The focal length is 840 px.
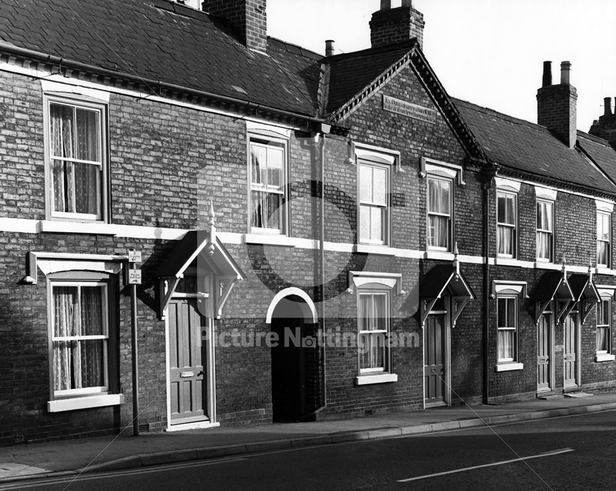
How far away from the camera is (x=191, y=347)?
50.9 feet

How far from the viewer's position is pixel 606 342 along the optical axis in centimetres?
2898

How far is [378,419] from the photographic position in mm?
17422

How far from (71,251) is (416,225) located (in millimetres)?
9421

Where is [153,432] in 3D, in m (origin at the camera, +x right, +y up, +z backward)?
(-2.66, -3.22, -14.44)

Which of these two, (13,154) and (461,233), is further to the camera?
(461,233)

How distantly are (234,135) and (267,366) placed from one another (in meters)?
4.60

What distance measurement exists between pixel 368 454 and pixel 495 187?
12.3 meters

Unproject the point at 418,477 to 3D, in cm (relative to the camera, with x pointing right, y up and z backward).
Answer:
(140, -294, -1062)

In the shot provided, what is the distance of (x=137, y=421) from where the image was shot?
557 inches

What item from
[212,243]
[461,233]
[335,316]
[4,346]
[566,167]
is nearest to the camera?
[4,346]

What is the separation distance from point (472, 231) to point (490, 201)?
1218mm

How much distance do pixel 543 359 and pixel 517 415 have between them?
22.5 ft

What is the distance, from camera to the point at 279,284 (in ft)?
55.9

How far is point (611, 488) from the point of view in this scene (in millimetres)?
9930

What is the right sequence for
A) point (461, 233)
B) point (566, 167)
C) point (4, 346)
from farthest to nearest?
point (566, 167) > point (461, 233) > point (4, 346)

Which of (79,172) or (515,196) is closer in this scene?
(79,172)

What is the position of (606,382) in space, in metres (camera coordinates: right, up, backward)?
(10.13, -4.64, -28.50)

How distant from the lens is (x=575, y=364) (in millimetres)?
27078

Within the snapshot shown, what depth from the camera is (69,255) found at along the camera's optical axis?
13.3 metres

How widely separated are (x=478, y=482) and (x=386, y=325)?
9275 millimetres

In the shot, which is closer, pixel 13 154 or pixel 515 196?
pixel 13 154

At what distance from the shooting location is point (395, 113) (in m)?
19.7
